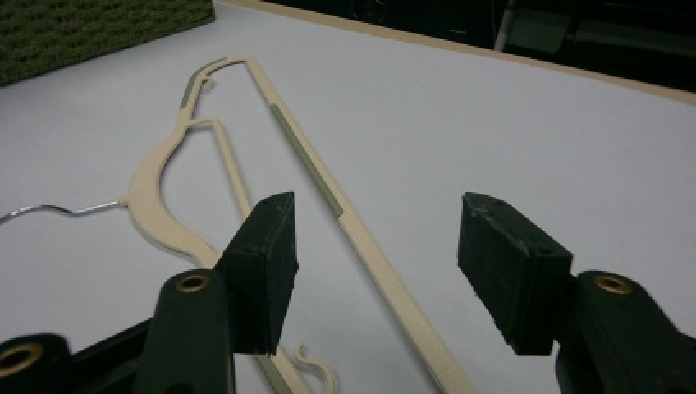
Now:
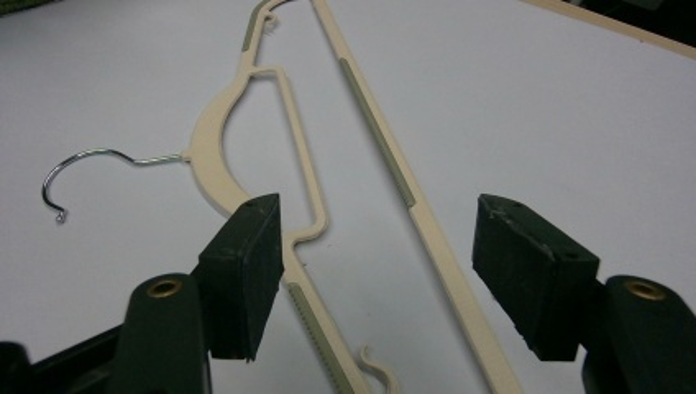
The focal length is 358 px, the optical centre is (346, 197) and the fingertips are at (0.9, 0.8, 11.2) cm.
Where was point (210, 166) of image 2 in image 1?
[149, 207]
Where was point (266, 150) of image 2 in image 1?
[204, 188]
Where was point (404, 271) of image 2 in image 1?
[338, 273]
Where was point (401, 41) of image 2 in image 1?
[327, 87]
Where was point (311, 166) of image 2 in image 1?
[246, 197]
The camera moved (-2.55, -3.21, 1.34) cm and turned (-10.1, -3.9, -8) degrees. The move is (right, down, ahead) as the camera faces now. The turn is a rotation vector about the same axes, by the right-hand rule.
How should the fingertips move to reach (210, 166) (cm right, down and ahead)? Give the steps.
Match in image 1: (149, 207)
Lens distortion: small
Corrected for the turn = (149, 207) rotated by (10.1, 3.9, 8) degrees = (181, 119)
Disparity in y = 119 - 166 = -47 px
Pixels from centre = 119 - 197 = -78 px
Depth = (focal length * move down - pixels from centre * move ahead) / disparity = (358 * (-3.21) - (-78) * 1.34) / (-47) = (-1149.18 - (-104.52)) / (-47) = -1044.66 / (-47) = 22.2 cm
Right of the camera = (x - centre x) * depth / focal length = (210 - 346) * 22.2 / 358 = -8.4 cm
Down from the camera = (y - centre y) * depth / focal length = (166 - 197) * 22.2 / 358 = -1.9 cm
Offset = (right, down, depth) - fingertips = (-8.4, -1.9, 22.2) - (0.9, 0.8, 11.2) = (-9.3, -2.7, 11.0) cm
Between the fingers? no
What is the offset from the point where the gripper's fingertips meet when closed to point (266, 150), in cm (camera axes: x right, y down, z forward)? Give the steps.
Match in image 1: (204, 188)
Lens distortion: small
Corrected for the turn = (204, 188) rotated by (10.1, 3.9, 8) degrees = (235, 107)
Disparity in y = 107 - 150 = -43 px
Pixels from centre = 107 - 197 = -90 px
Depth = (focal length * move down - pixels from centre * move ahead) / disparity = (358 * (-3.21) - (-90) * 1.34) / (-43) = (-1149.18 - (-120.6)) / (-43) = -1028.58 / (-43) = 23.9 cm
Right of the camera = (x - centre x) * depth / focal length = (266 - 346) * 23.9 / 358 = -5.3 cm
Down from the camera = (y - centre y) * depth / focal length = (150 - 197) * 23.9 / 358 = -3.1 cm
Offset = (right, down, depth) - fingertips = (-5.3, -3.1, 23.9) - (0.9, 0.8, 11.2) = (-6.2, -3.9, 12.7) cm
Between the fingers? no
